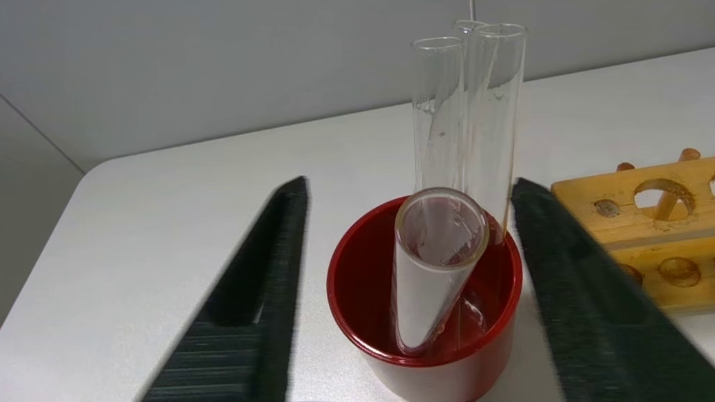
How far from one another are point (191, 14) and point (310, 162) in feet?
0.469

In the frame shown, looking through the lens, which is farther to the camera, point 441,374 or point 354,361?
point 354,361

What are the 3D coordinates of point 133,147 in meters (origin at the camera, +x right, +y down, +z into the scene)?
(-0.221, -0.053, 0.447)

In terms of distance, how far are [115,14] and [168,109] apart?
0.091 metres

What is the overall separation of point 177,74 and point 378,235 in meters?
0.260

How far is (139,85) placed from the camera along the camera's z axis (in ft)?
1.273

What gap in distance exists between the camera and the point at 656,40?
34.4cm

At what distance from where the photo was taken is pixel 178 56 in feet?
1.202

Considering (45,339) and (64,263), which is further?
(64,263)

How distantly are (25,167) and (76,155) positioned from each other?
0.064 m

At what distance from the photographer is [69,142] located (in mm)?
444

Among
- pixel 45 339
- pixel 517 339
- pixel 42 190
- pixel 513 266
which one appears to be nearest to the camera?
pixel 513 266

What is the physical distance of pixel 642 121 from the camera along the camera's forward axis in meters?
0.317

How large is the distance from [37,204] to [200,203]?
27.4 cm

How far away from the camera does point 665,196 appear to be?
0.613 feet

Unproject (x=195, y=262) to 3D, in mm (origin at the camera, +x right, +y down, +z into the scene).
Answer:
(-122, 47, 341)

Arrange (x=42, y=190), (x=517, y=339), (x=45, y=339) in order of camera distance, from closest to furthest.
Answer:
(x=517, y=339) < (x=45, y=339) < (x=42, y=190)

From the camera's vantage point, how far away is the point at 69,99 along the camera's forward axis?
1.317 feet

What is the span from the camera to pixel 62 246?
39.0cm

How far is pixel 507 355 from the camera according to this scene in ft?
0.681

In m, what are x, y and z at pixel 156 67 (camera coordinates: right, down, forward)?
(-0.166, -0.111, 0.374)

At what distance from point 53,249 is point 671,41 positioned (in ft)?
1.787

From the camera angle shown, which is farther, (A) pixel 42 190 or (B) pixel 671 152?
(A) pixel 42 190
